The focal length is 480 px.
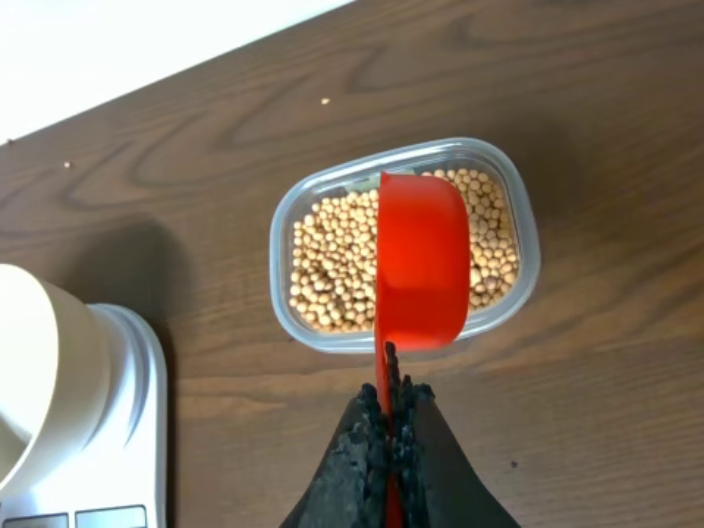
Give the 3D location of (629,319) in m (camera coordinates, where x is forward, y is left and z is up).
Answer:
(0.284, -0.172, -0.034)

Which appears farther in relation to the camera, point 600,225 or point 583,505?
point 600,225

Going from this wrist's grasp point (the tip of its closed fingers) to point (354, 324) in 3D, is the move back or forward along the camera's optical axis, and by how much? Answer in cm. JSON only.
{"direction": "forward", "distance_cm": 19.6}

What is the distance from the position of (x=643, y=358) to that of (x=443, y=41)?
28.7cm

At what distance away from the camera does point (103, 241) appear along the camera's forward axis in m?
0.472

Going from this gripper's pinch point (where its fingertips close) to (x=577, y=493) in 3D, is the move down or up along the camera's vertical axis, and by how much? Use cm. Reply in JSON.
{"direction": "down", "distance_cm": 10.0}

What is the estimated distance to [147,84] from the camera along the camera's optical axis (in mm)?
514

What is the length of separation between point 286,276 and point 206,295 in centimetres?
13.3

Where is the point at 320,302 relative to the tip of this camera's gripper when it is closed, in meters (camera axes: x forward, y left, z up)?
(0.200, 0.024, 0.010)

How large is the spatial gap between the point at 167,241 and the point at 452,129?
0.884 feet

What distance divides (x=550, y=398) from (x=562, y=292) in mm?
68

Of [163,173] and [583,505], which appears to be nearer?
[583,505]

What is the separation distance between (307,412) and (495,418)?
0.132 m

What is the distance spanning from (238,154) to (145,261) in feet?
0.424

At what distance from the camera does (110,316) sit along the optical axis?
0.392 metres

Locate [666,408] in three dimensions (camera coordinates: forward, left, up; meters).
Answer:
(0.265, -0.182, -0.084)

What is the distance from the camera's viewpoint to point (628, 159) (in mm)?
311

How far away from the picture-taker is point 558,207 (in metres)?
0.320

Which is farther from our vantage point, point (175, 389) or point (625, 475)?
point (175, 389)

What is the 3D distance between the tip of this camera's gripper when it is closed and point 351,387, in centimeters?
25.0

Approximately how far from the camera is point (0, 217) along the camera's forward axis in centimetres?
54.2

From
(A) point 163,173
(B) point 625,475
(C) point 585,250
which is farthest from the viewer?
(A) point 163,173

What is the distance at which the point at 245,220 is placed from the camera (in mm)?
415

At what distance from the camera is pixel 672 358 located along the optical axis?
0.270 metres

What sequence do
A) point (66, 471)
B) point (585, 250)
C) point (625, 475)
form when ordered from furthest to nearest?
1. point (66, 471)
2. point (585, 250)
3. point (625, 475)

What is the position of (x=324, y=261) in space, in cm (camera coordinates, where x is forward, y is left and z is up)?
(31.0, 1.7, 0.1)

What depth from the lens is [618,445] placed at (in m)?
0.269
